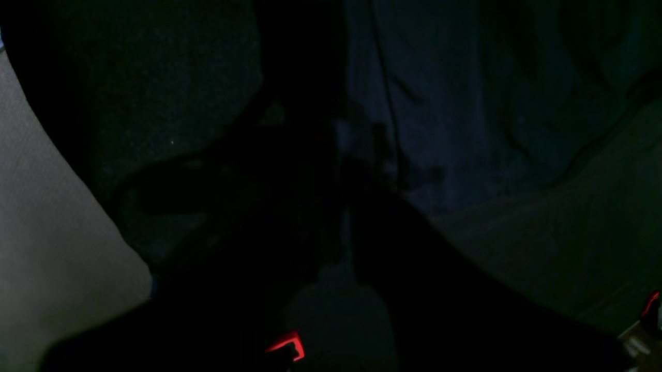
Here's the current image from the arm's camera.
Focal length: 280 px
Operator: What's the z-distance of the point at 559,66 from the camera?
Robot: About 8.2 inches
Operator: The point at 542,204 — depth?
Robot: About 10.9 inches
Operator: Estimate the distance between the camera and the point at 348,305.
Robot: About 10.2 inches
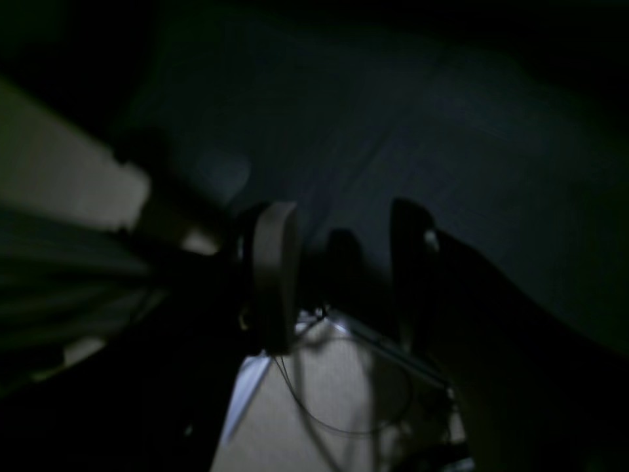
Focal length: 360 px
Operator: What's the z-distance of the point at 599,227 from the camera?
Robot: About 7.0 inches
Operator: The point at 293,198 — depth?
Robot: About 8.2 inches
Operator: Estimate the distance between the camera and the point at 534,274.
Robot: About 7.1 inches
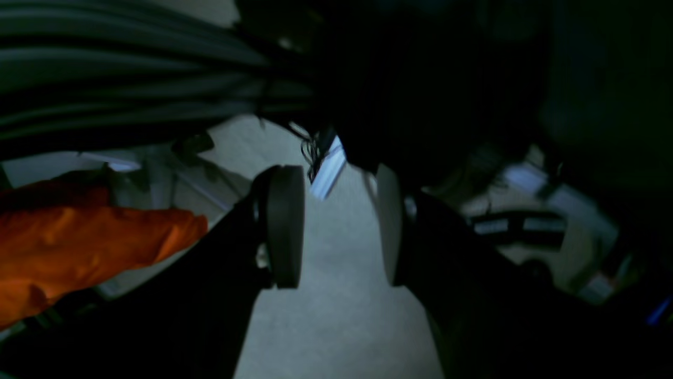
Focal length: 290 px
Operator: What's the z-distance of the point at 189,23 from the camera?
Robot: About 7.7 inches
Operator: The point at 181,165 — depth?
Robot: About 55.8 inches
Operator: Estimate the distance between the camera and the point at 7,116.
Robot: About 5.3 inches
